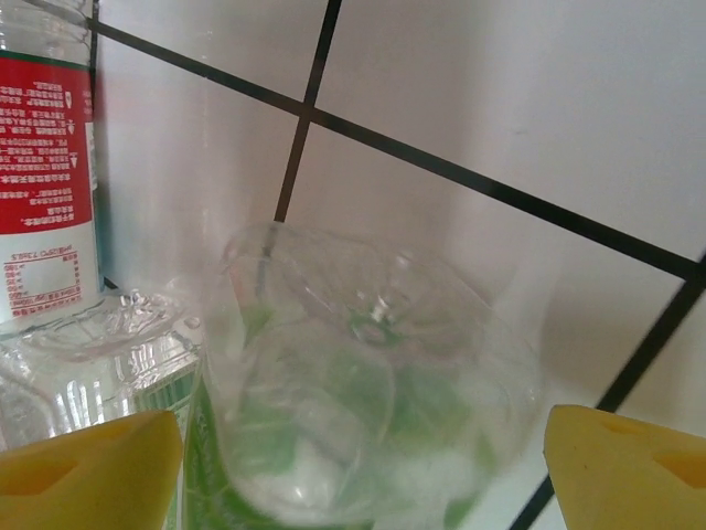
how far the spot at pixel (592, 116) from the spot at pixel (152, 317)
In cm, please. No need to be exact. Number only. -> 17
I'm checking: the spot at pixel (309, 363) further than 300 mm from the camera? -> no
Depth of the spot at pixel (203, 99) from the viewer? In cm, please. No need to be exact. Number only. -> 14
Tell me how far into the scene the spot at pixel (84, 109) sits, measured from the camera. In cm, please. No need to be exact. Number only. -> 15
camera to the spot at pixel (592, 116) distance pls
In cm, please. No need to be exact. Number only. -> 9
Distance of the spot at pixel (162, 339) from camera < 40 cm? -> yes
